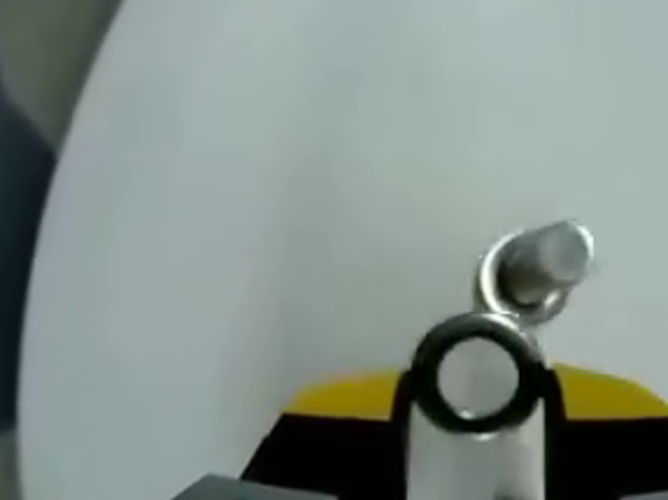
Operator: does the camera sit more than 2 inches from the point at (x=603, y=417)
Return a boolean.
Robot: True
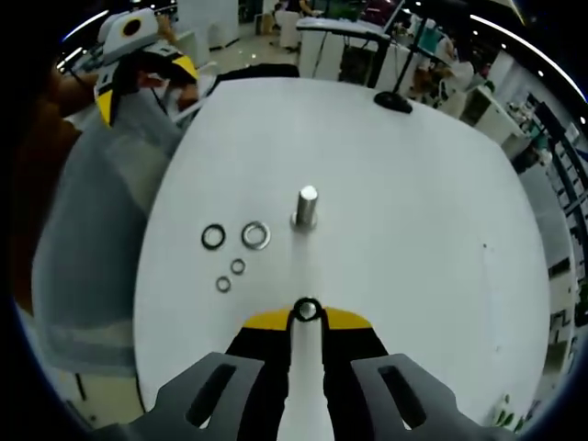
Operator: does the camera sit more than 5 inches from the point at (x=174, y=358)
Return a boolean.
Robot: True
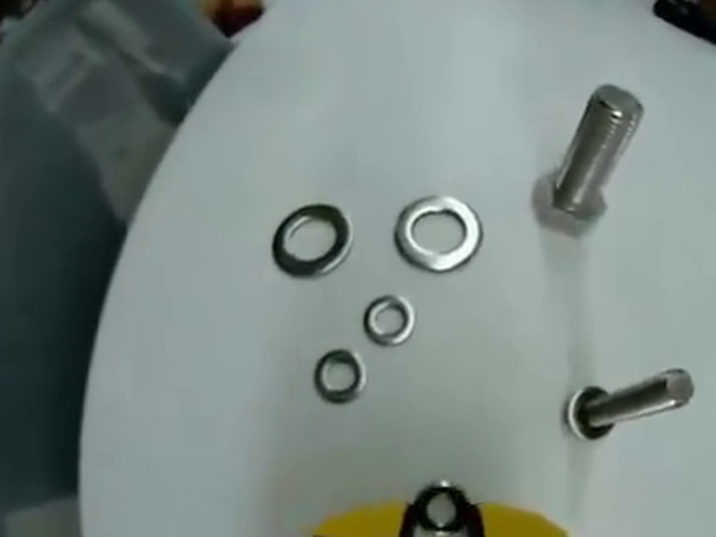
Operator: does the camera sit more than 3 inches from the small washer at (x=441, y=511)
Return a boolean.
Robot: True
